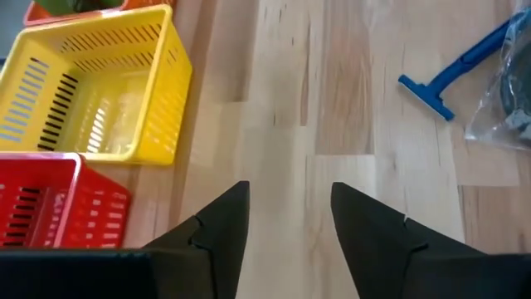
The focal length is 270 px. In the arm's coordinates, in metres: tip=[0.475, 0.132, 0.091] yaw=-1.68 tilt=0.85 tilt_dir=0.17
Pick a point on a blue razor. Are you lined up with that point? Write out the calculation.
Blue razor: pixel (465, 62)
Where the gripper would land if lowered vertically: (316, 229)
Error right in the image ~ 0.099 m
Error up in the image ~ 0.087 m
Image right, in the arm's axes = (cos(yaw), sin(yaw)) = (cos(-1.68), sin(-1.68)) = (-0.109, -0.994)
Image up, in the arm's axes = (-sin(yaw), cos(yaw)) = (0.994, -0.109)
Move = error right * image right + error up * image up = 0.099 * (-0.109, -0.994) + 0.087 * (0.994, -0.109) = (0.076, -0.108) m
New position = tip + move = (0.475, 0.132) + (0.076, -0.108) = (0.551, 0.024) m
Distance to move = sqrt(0.076**2 + (-0.108)**2) = 0.132 m
Lined up (within 0.02 m)? 0.132 >= 0.02, so no
